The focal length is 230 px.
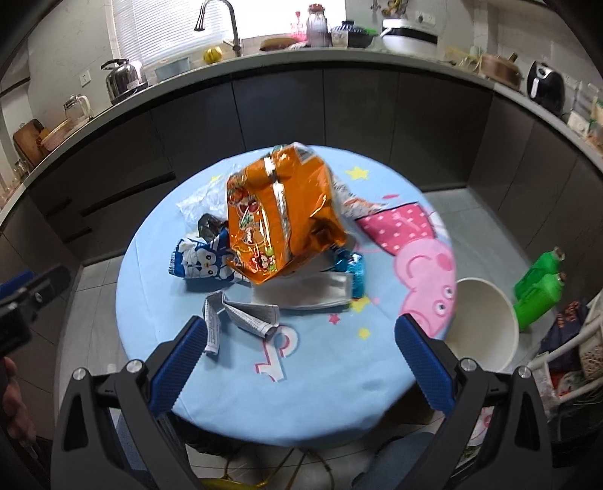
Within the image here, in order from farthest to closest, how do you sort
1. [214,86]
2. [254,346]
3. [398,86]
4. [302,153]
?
[398,86] > [214,86] > [302,153] > [254,346]

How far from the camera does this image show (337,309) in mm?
258

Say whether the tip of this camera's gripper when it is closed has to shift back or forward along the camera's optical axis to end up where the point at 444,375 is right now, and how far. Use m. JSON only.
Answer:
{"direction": "back", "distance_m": 0.067}

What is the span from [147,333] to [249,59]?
0.856 metres

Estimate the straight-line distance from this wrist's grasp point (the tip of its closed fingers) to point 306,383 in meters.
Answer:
0.124

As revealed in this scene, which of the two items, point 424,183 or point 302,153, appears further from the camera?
point 424,183

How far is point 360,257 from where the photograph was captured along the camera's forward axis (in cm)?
29.0

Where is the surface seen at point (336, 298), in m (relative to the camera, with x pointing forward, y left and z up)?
(0.249, -0.038, -0.052)

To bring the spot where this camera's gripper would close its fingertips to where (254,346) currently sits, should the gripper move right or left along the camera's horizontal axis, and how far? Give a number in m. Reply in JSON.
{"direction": "left", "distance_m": 0.053}

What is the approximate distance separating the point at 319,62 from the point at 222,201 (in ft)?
2.328

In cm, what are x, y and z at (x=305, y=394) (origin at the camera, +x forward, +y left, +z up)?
(19.9, -0.3, -14.2)

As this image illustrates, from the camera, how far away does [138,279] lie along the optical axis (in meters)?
0.304

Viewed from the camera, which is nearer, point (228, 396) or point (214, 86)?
point (228, 396)

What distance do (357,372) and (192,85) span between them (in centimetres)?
94.9

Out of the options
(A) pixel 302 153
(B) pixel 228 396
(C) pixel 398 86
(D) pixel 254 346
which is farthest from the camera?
(C) pixel 398 86

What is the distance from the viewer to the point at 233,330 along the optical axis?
25.0 cm

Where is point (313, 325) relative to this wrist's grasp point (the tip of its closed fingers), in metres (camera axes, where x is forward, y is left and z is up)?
(0.119, -0.011, -0.046)

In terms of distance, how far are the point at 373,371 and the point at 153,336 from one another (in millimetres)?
270

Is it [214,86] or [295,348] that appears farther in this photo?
[214,86]

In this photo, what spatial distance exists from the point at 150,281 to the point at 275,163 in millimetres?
257

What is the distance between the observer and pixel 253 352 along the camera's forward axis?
0.232 metres

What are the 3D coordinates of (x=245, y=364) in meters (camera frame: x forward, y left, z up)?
(0.222, 0.061, -0.122)

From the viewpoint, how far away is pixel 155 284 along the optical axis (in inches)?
11.69

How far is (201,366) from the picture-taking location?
22.1 centimetres

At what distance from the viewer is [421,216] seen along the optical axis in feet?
1.116

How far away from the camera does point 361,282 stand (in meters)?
0.267

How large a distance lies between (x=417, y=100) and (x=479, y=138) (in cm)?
58.0
